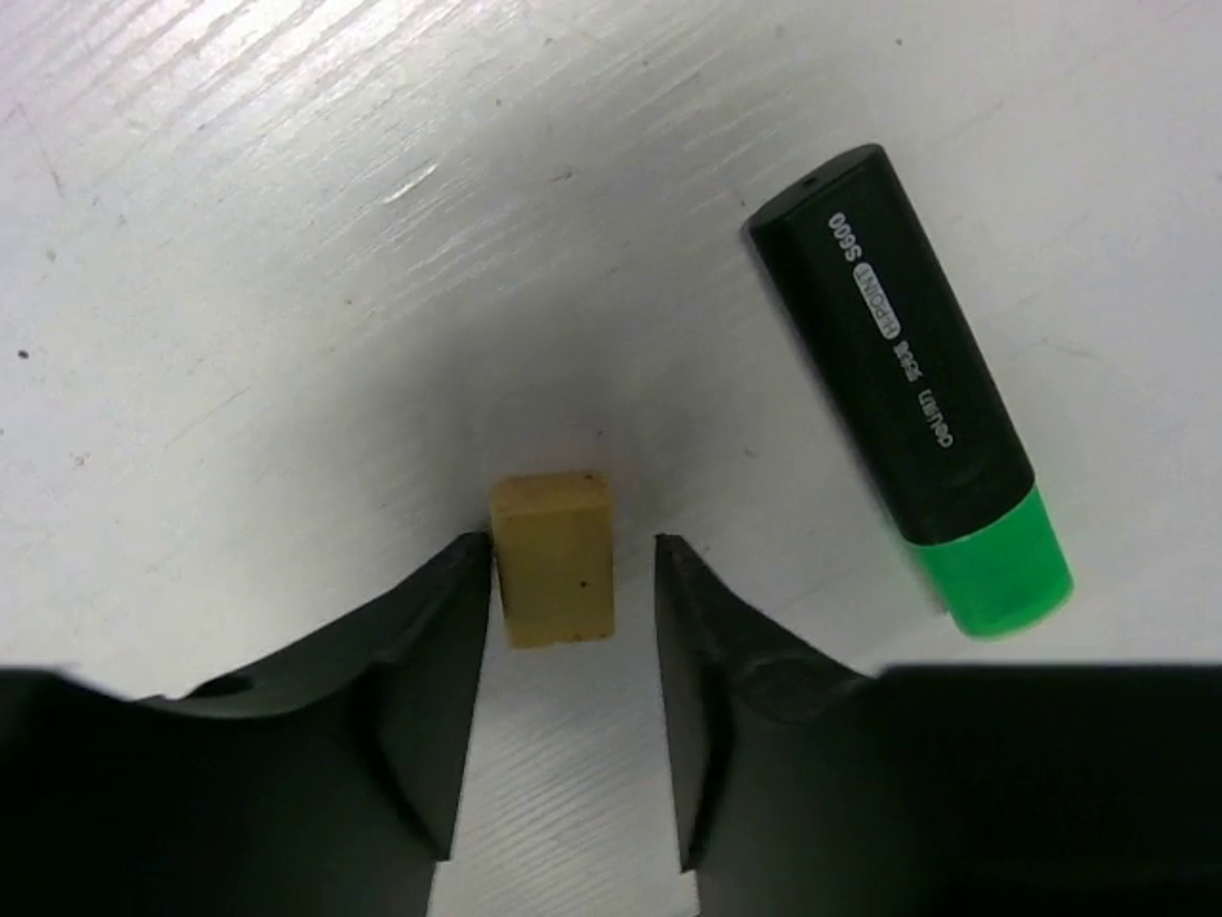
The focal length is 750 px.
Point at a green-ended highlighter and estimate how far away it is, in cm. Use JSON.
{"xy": [905, 383], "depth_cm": 12.9}
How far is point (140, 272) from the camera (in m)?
0.119
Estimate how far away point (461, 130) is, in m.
0.115
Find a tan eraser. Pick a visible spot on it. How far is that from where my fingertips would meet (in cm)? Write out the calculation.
Where the fingertips would meet: at (569, 550), depth ≈ 14.9 cm
Tan eraser: at (554, 558), depth ≈ 13.6 cm
Forward = object depth − fingertip depth = 13.6 − 14.9 = -1.3 cm
Right of the fingertips ≈ -0.2 cm
Down from the fingertips ≈ 0.0 cm
Straight-line distance = √(forward² + right² + down²) = √((-1.3)² + (-0.2)² + 0.0²) = 1.3 cm
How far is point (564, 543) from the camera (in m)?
0.135
